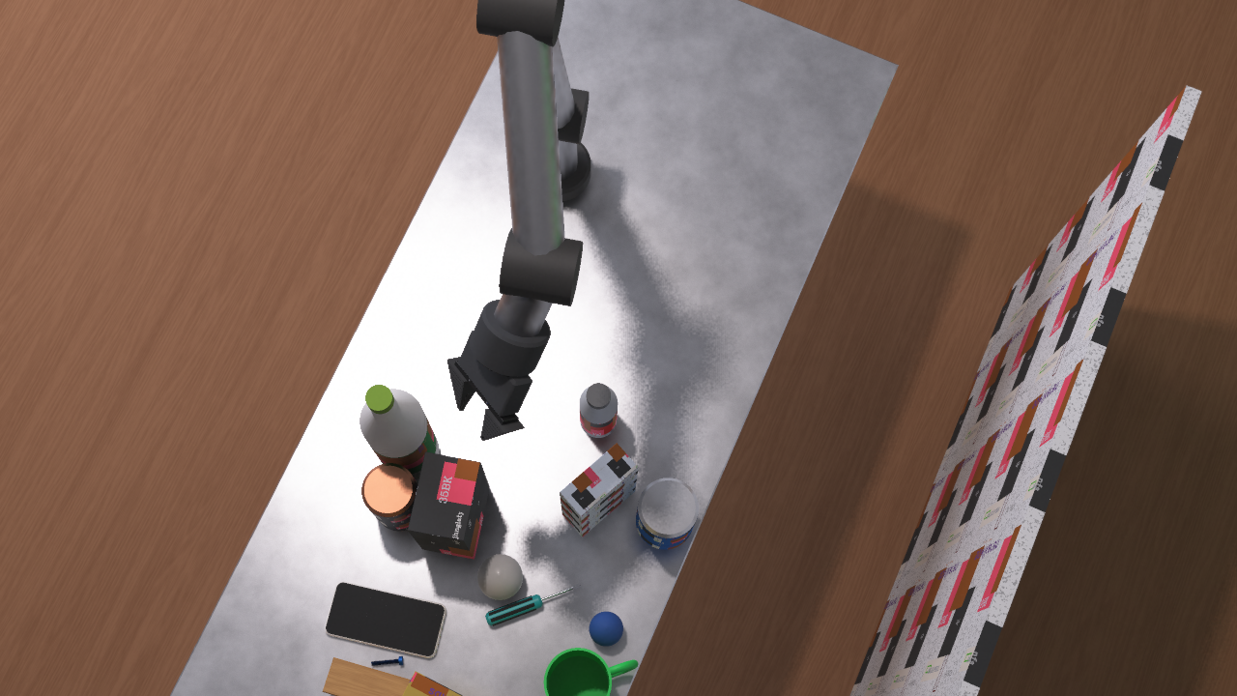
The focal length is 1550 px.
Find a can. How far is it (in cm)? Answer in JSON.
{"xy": [666, 513], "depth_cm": 187.3}
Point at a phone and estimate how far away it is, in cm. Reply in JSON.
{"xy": [386, 620], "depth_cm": 193.5}
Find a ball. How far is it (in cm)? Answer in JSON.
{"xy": [500, 577], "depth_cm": 190.3}
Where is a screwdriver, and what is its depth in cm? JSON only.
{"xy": [518, 608], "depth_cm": 193.2}
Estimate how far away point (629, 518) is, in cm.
198.2
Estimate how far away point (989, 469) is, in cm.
215.1
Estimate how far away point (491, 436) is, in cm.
160.6
